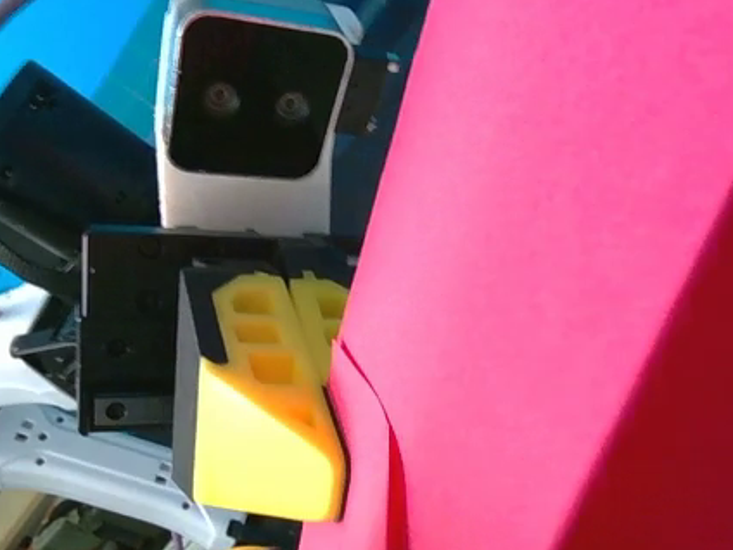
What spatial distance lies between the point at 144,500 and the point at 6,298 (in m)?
0.19

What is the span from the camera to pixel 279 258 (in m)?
0.18

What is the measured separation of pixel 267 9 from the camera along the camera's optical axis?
165mm

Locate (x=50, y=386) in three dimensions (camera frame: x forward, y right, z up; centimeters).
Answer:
(32.8, -15.8, -5.6)

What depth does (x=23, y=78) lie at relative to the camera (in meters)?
0.23

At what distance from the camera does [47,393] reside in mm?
339

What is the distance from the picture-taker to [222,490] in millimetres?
136

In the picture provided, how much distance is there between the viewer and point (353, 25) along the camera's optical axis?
17.5 centimetres

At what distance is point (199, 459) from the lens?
13.8 centimetres

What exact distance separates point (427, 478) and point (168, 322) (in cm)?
12.8

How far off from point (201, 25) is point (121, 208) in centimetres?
10.5

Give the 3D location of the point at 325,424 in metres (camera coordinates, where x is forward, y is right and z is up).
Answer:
(0.127, -0.008, -0.028)

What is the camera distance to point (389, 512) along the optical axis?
0.280 feet

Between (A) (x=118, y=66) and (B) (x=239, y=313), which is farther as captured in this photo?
(A) (x=118, y=66)

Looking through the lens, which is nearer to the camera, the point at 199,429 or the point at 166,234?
the point at 199,429

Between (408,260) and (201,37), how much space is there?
0.10 m

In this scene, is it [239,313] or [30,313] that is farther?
[30,313]
